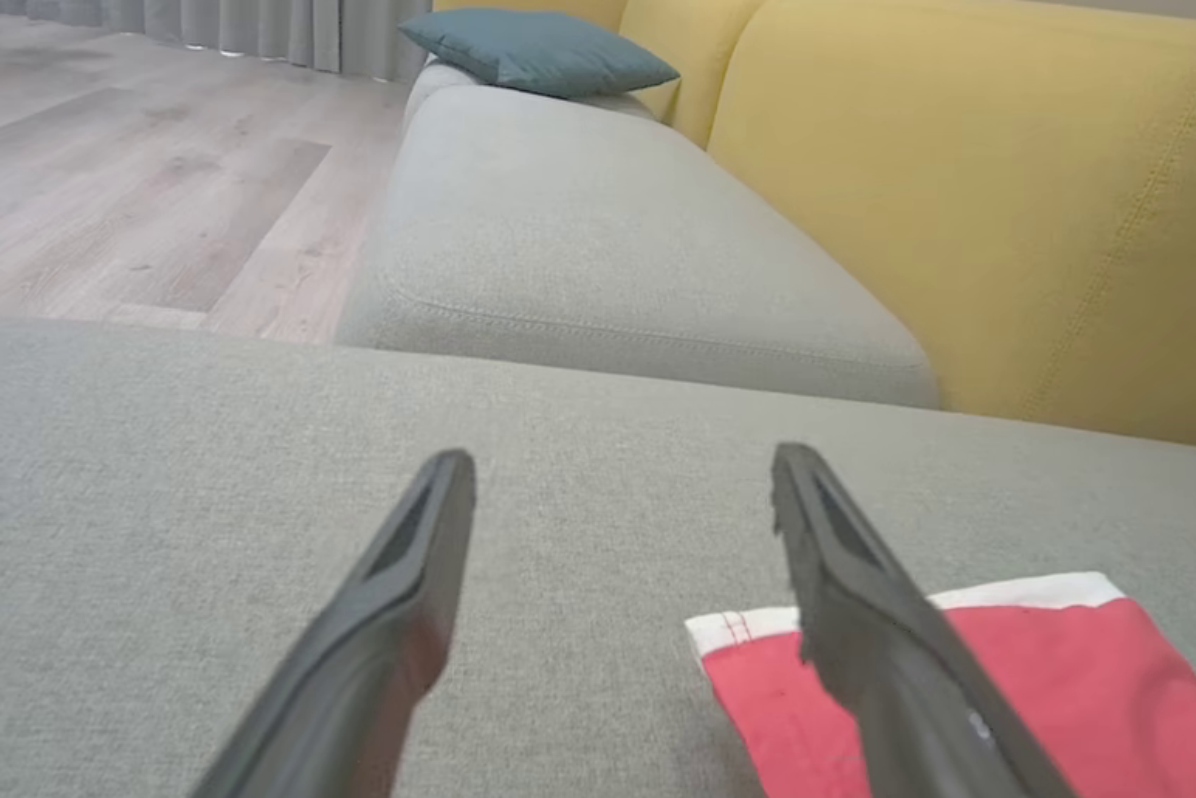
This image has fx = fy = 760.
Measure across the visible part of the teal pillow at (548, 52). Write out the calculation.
True size ≈ 64.6 cm
Opposite edges: (402, 25), (676, 77)
Apparent size = sqrt((676 - 402)^2 + (77 - 25)^2) = 279 px
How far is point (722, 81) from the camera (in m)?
1.619
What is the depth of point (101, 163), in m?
1.676
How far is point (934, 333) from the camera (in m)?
0.805
